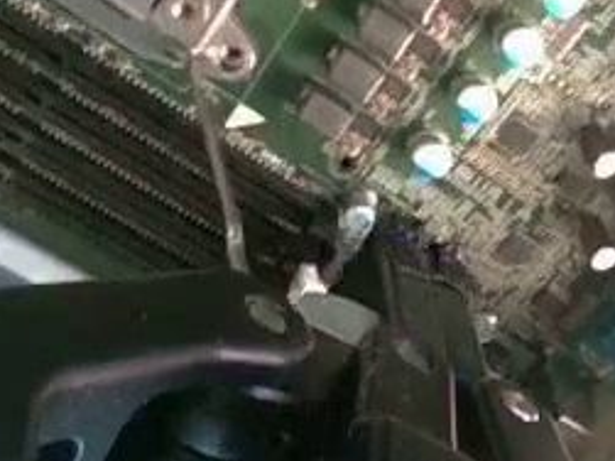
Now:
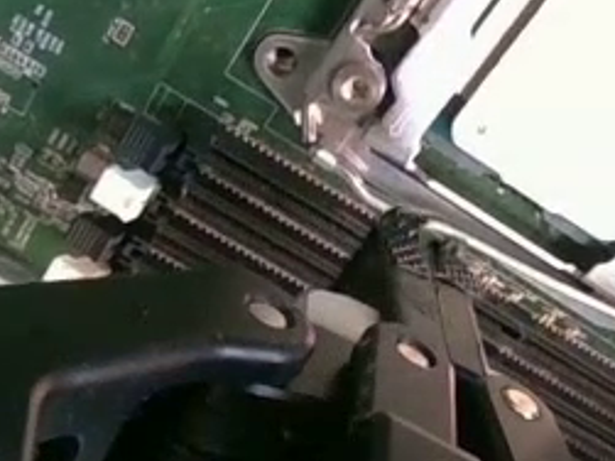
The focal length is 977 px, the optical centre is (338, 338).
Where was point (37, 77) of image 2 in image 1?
out of view
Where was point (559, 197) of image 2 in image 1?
out of view
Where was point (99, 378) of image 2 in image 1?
on the gripper
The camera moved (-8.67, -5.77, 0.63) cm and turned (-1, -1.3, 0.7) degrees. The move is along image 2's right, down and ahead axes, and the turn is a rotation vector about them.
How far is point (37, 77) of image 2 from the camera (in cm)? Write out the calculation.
Match in image 1: out of view, so can't triangulate
Estimated depth: about 17.0 cm
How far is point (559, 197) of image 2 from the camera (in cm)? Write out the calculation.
Match in image 1: out of view, so can't triangulate
Estimated depth: about 16.9 cm
